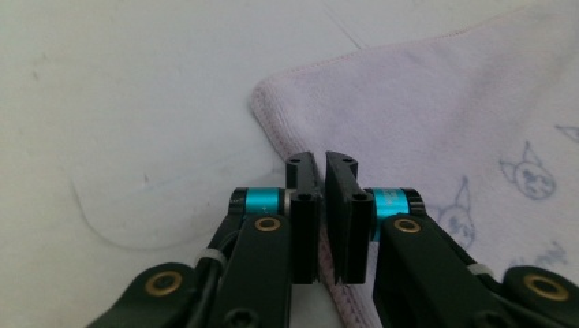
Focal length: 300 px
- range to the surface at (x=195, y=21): 157 millimeters
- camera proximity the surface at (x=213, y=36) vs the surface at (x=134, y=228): the surface at (x=134, y=228)
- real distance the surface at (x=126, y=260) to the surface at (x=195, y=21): 124 millimeters
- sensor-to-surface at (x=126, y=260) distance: 94 millimeters
